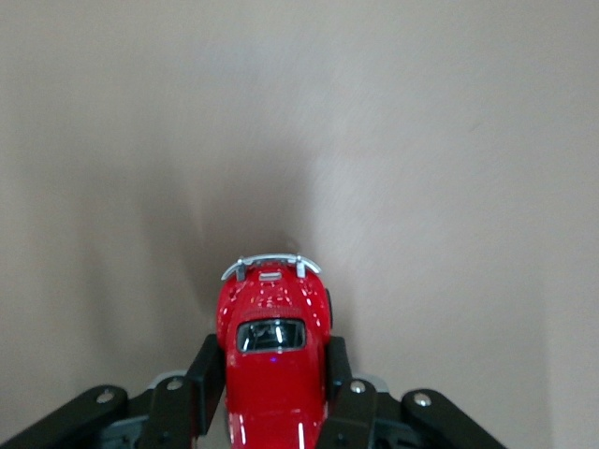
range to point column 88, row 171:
16 centimetres
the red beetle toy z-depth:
13 centimetres
